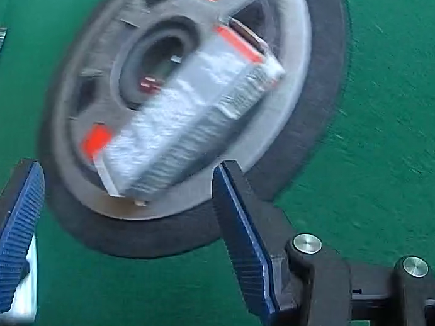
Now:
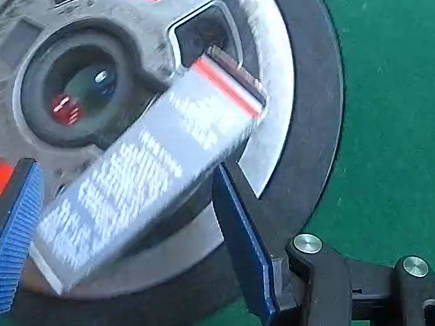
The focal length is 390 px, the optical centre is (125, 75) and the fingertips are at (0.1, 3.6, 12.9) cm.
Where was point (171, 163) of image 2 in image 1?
[196, 96]
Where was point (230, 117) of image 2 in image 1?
[239, 63]
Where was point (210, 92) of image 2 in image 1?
[226, 47]
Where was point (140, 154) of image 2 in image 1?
[176, 92]
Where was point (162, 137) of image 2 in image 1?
[192, 80]
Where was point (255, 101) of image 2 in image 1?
[256, 50]
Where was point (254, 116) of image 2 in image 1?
[256, 61]
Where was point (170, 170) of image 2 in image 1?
[192, 99]
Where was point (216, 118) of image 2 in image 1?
[227, 63]
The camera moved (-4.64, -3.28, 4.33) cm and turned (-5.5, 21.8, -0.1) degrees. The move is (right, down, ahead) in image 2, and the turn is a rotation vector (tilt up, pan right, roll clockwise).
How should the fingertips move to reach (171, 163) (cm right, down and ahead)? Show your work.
Same point in image 1: (196, 96)
Lens distortion: small
Without the rotation = (196, 96) rotated by (5.5, -21.8, 0.1) degrees = (46, 58)
Disparity in x = 46 − 171 = -125 px
Pixels from centre = 46 − 125 = -79 px
Depth = (focal length × move right − pixels from centre × move ahead) / disparity = (390 × (-4.64) − (-79) × 4.33) / (-125) = (-1809.6 − (-342.07)) / (-125) = -1467.53 / (-125) = 11.7 cm
Right of the camera = (x − centre x) × depth / focal length = (171 − 125) × 11.7 / 390 = 1.4 cm
Down from the camera = (y − centre y) × depth / focal length = (163 − 75) × 11.7 / 390 = 2.6 cm
From the fingertips = (right, down, depth) − fingertips = (1.4, 2.6, 11.7) − (0.1, 3.6, 12.9) = (1.3, -1.0, -1.2) cm
Between the fingers? maybe
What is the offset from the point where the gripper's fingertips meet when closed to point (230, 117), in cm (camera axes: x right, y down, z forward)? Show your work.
Same point in image 1: (239, 63)
Lens distortion: small
Without the rotation = (239, 63) rotated by (5.5, -21.8, 0.1) degrees = (88, 26)
Disparity in x = 88 − 230 = -142 px
Pixels from centre = 88 − 125 = -37 px
Depth = (focal length × move right − pixels from centre × move ahead) / disparity = (390 × (-4.64) − (-37) × 4.33) / (-142) = (-1809.6 − (-160.21)) / (-142) = -1649.39 / (-142) = 11.6 cm
Right of the camera = (x − centre x) × depth / focal length = (230 − 125) × 11.6 / 390 = 3.1 cm
Down from the camera = (y − centre y) × depth / focal length = (117 − 75) × 11.6 / 390 = 1.2 cm
From the fingertips = (right, down, depth) − fingertips = (3.1, 1.2, 11.6) − (0.1, 3.6, 12.9) = (3.0, -2.4, -1.3) cm
Between the fingers? no
